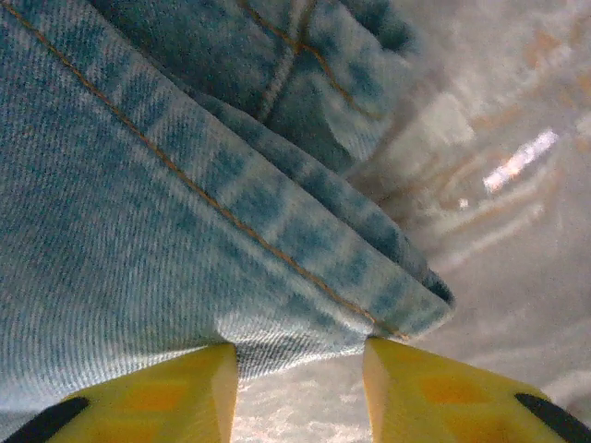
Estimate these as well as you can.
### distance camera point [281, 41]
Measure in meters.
0.079 meters

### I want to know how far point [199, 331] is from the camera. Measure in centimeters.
8.6 centimeters

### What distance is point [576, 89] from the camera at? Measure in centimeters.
7.6 centimeters

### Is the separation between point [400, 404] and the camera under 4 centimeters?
no

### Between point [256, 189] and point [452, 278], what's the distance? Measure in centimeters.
6.3 centimeters

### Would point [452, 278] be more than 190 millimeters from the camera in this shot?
no

